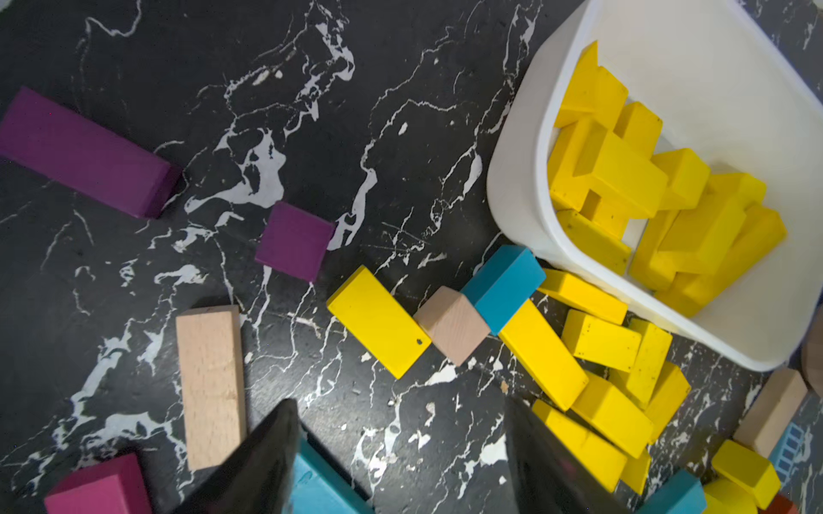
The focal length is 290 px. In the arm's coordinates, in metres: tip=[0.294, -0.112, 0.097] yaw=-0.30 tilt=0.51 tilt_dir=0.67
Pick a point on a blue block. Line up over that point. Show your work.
Blue block: at (498, 290)
Going straight down, the gripper lands at: (364, 339)
Offset right in the image ≈ 0.078 m
Offset up in the image ≈ 0.024 m
Image right, in the arm's axes = (cos(yaw), sin(yaw)) = (cos(-0.30), sin(-0.30)) = (0.955, -0.296)
Image up, in the arm's axes = (-sin(yaw), cos(yaw)) = (0.296, 0.955)
Move = offset right × image right + offset up × image up = 0.078 × (0.955, -0.296) + 0.024 × (0.296, 0.955) = (0.082, 0.000) m
New position = tip + move = (0.294, -0.112) + (0.082, 0.000) = (0.376, -0.112) m
Length of the move = √(0.082² + 0.000²) = 0.082 m
Lined up before moving (within 0.02 m)? 0.082 ≥ 0.02, so no
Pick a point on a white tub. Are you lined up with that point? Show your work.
White tub: at (690, 54)
Going straight down, the gripper lands at: (364, 339)
Offset right in the image ≈ 0.202 m
Offset up in the image ≈ 0.160 m
Image right, in the arm's axes = (cos(yaw), sin(yaw)) = (cos(-0.30), sin(-0.30)) = (0.955, -0.296)
Image up, in the arm's axes = (-sin(yaw), cos(yaw)) = (0.296, 0.955)
Move = offset right × image right + offset up × image up = 0.202 × (0.955, -0.296) + 0.160 × (0.296, 0.955) = (0.240, 0.093) m
New position = tip + move = (0.294, -0.112) + (0.240, 0.093) = (0.534, -0.019) m
Length of the move = √(0.240² + 0.093²) = 0.257 m
Lined up (within 0.02 m)? 0.257 ≥ 0.02, so no
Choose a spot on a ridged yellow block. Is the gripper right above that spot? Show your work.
Ridged yellow block: at (604, 343)
Going straight down, the gripper lands at: (364, 339)
Offset right in the image ≈ 0.176 m
Offset up in the image ≈ -0.020 m
Image right, in the arm's axes = (cos(yaw), sin(yaw)) = (cos(-0.30), sin(-0.30)) = (0.955, -0.296)
Image up, in the arm's axes = (-sin(yaw), cos(yaw)) = (0.296, 0.955)
Move = offset right × image right + offset up × image up = 0.176 × (0.955, -0.296) + (-0.020) × (0.296, 0.955) = (0.162, -0.071) m
New position = tip + move = (0.294, -0.112) + (0.162, -0.071) = (0.456, -0.183) m
Length of the move = √(0.162² + (-0.071)²) = 0.177 m
Lined up (within 0.02 m)? 0.177 ≥ 0.02, so no
